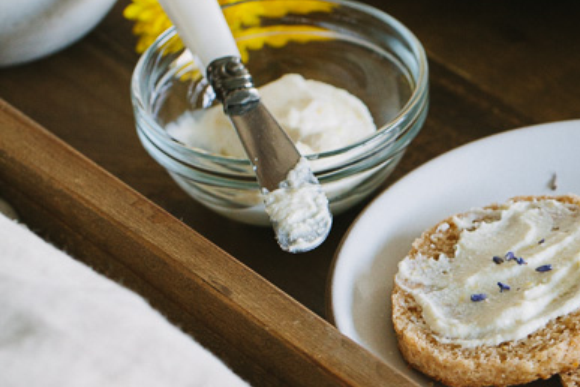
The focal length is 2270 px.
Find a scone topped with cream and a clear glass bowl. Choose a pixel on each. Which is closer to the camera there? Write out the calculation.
Scone topped with cream: at (519, 291), depth ≈ 67.6 cm
Clear glass bowl: at (279, 53), depth ≈ 78.8 cm
Depths: 67.6 < 78.8
Closer: scone topped with cream
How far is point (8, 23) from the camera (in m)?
0.78
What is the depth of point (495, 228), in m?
0.70
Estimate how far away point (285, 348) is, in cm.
65.0
